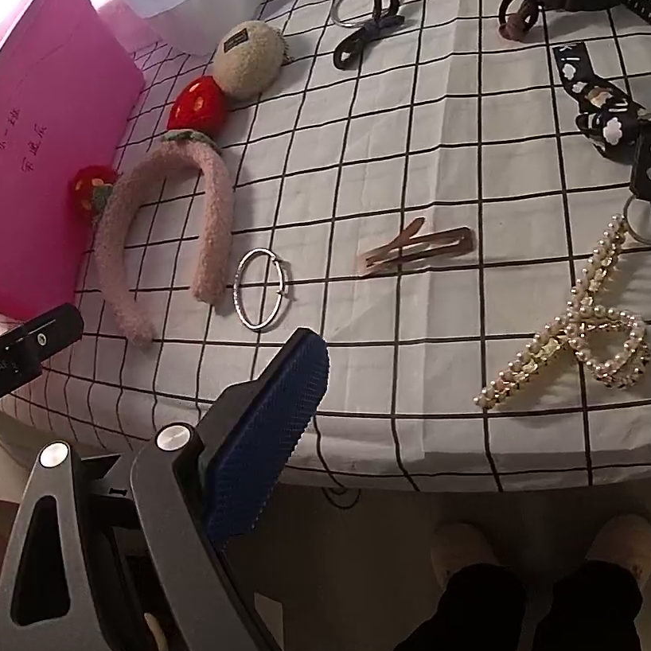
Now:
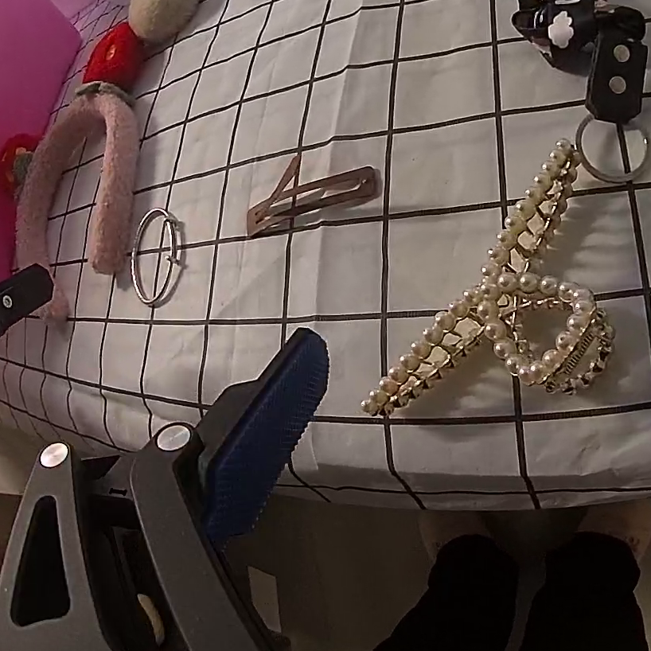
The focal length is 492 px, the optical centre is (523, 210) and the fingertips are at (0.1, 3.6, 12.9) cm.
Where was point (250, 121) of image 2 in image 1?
[352, 182]
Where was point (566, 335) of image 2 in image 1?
[622, 348]
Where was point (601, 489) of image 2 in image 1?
[639, 463]
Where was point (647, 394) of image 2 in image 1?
out of view
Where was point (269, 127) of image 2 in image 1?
[371, 189]
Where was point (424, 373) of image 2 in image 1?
[519, 377]
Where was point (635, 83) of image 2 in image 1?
out of view
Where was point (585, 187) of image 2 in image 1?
[629, 247]
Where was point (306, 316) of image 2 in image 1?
[416, 339]
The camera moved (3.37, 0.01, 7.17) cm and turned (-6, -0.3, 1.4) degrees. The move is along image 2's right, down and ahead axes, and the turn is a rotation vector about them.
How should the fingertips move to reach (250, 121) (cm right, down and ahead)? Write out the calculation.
Same point in image 1: (352, 182)
Lens distortion: too large to triangulate
Depth by eye ≈ 22.4 cm
Right of the camera ≈ -14.2 cm
Down from the camera ≈ -4.6 cm
Offset = (right, down, depth) - fingertips = (-14.2, -4.6, 22.4) - (0.1, 3.6, 12.9) = (-14.3, -8.2, 9.5) cm
Between the fingers? no
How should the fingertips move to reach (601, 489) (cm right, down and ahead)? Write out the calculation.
Same point in image 1: (639, 463)
Lens distortion: large, but it has little effect on this depth
Corrected for the turn = (639, 463) rotated by (6, 0.3, -1.4) degrees = (642, 398)
Shift in y = 398 - 489 = -91 px
Pixels from centre = 398 - 210 = 188 px
Depth = (focal length * move down - pixels from centre * move ahead) / shift = (492 * 0.01 - 188 * 7.17) / (-91) = (4.92 - 1347.96) / (-91) = -1343.04 / (-91) = 14.8 cm
Right of the camera ≈ 2.7 cm
Down from the camera ≈ 9.6 cm
Offset = (right, down, depth) - fingertips = (2.7, 9.6, 14.8) - (0.1, 3.6, 12.9) = (2.6, 6.0, 1.9) cm
Between the fingers? no
